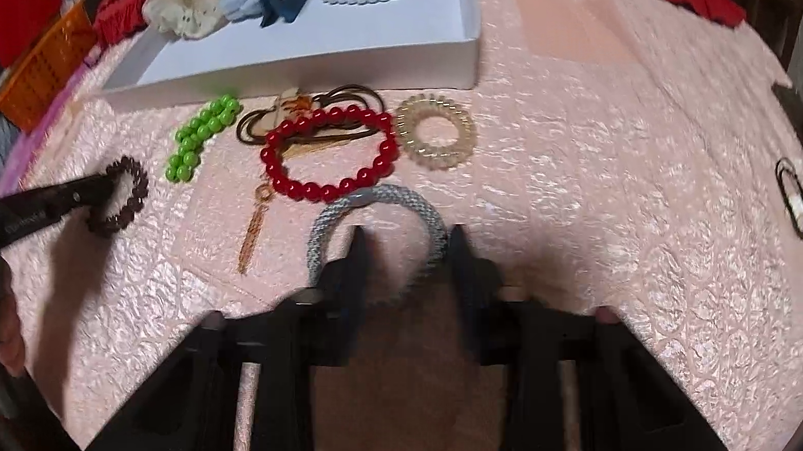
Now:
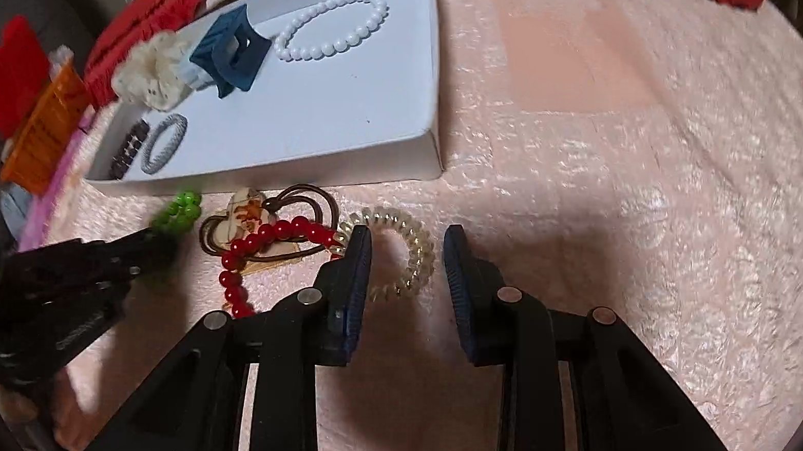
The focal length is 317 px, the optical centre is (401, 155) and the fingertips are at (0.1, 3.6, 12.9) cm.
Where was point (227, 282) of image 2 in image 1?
[270, 161]
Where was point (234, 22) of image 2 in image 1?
out of view
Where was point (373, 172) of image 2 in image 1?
[418, 78]
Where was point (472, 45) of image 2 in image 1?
[494, 10]
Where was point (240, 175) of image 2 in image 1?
[292, 66]
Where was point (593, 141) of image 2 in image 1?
[588, 79]
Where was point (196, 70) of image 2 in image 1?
out of view
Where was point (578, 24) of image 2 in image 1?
[578, 6]
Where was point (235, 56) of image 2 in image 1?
out of view
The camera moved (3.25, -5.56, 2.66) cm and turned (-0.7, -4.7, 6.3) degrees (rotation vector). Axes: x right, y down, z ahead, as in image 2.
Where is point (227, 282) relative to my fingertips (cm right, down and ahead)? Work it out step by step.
In image 1: (270, 161)
Lens distortion: too large to triangulate
Depth ≈ 13.2 cm
Right of the camera ≈ -8.7 cm
Down from the camera ≈ 6.4 cm
Offset = (right, down, depth) - fingertips = (-8.7, 6.4, 13.2) - (0.1, 3.6, 12.9) = (-8.8, 2.8, 0.3) cm
Is that point where the fingertips would close? no
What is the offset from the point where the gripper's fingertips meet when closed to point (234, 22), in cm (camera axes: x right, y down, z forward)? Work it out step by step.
In image 1: out of view, so can't triangulate
Depth ≈ 20.5 cm
Right of the camera ≈ -12.9 cm
Down from the camera ≈ -10.3 cm
Offset = (right, down, depth) - fingertips = (-12.9, -10.3, 20.5) - (0.1, 3.6, 12.9) = (-13.0, -13.9, 7.6) cm
Is that point where the fingertips would close? no
